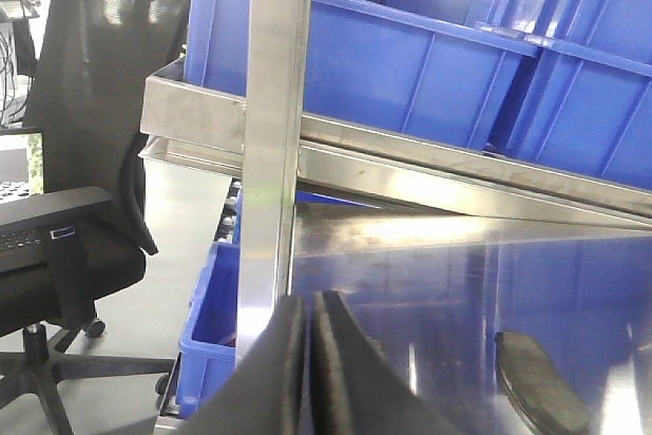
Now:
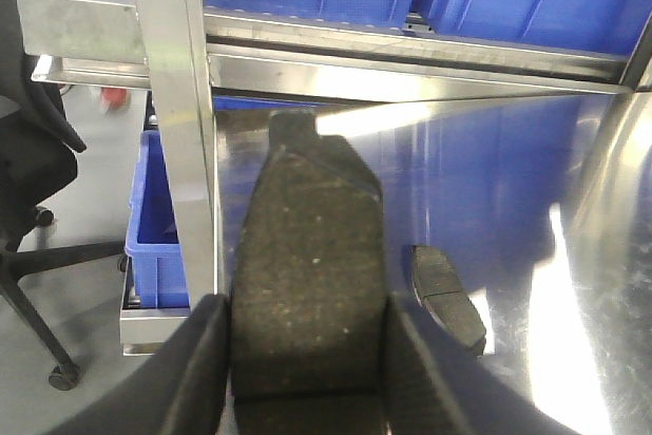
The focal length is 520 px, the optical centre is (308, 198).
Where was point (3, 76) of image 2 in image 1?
[102, 176]
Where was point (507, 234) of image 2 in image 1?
[603, 338]
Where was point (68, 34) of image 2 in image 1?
[180, 119]
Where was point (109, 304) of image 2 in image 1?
[138, 426]
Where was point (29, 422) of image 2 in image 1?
out of view
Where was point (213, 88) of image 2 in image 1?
[298, 179]
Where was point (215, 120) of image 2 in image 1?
[295, 209]
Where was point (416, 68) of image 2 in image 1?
[494, 185]
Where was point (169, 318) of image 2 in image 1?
hidden
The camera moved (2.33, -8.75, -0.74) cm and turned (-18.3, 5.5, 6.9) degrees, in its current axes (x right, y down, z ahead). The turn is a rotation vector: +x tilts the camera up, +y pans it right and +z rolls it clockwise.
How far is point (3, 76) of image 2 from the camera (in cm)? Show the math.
In image 1: (102, 176)
Lens distortion: small
Corrected for the turn = (102, 176) rotated by (18.3, -5.5, -6.9) degrees = (15, 28)
Parallax in y = 28 - 76 = -48 px
Pixels from centre = 28 - 198 = -170 px
Depth = (focal length * move down - pixels from centre * move ahead) / parallax = (520 * (-8.75) - (-170) * (-0.74)) / (-48) = (-4550 - 125.8) / (-48) = -4675.8 / (-48) = 97.4 cm
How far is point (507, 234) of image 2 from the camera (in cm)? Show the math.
In image 1: (603, 338)
Lens distortion: small
Corrected for the turn = (603, 338) rotated by (18.3, -5.5, -6.9) degrees = (538, 136)
Parallax in y = 136 - 234 = -98 px
Pixels from centre = 136 - 198 = -62 px
Depth = (focal length * move down - pixels from centre * move ahead) / parallax = (520 * (-8.75) - (-62) * (-0.74)) / (-98) = (-4550 - 45.88) / (-98) = -4595.88 / (-98) = 46.9 cm
